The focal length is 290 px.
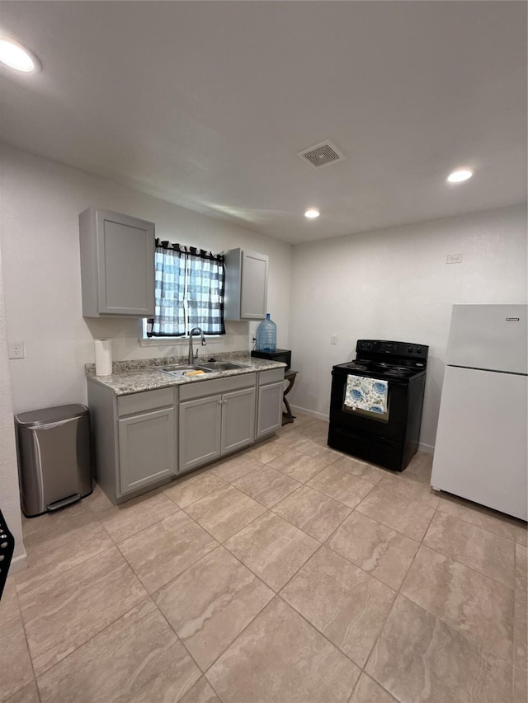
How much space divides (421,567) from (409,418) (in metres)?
1.29

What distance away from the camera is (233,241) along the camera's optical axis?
3414 mm

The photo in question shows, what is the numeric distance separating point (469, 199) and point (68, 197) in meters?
3.28

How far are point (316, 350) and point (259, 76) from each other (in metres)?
3.15

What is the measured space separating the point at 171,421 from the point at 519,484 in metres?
2.62

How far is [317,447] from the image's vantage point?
3188 mm

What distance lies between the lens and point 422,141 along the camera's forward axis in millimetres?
1701

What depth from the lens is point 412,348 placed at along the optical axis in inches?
124

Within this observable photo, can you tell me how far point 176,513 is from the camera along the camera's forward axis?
6.79 feet

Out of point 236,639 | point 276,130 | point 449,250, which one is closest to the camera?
point 236,639

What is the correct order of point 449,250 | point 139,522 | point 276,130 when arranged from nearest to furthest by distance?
point 276,130, point 139,522, point 449,250

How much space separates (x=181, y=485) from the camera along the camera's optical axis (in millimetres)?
2393

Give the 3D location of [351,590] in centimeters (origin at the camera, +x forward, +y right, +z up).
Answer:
(154, 47, -128)

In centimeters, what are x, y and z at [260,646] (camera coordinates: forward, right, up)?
(126, -2, -130)

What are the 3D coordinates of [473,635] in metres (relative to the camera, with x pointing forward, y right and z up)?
(1.35, 0.99, -1.34)

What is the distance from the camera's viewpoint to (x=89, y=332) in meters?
2.38

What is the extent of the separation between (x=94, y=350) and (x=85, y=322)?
24cm

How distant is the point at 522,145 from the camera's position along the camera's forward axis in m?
1.69

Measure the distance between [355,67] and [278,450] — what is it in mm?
2942

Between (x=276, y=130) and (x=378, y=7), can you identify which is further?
(x=276, y=130)

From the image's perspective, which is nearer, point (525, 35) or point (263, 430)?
point (525, 35)

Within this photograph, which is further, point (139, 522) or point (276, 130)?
point (139, 522)

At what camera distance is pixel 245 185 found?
238 cm
